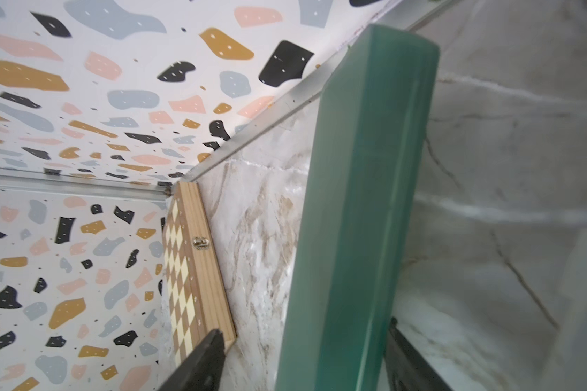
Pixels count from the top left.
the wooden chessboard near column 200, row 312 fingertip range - 19.0 centimetres
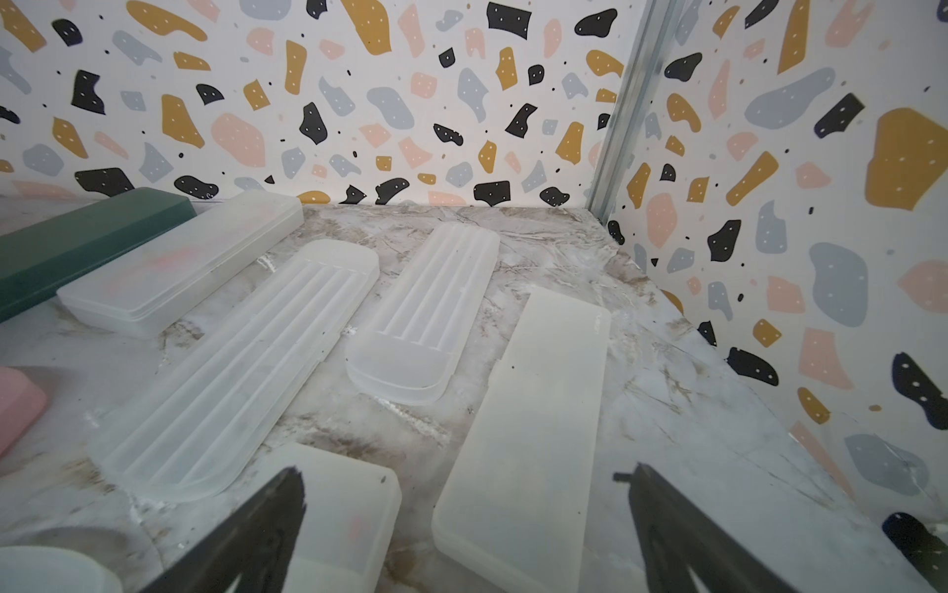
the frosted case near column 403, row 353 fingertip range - 15.1 centimetres
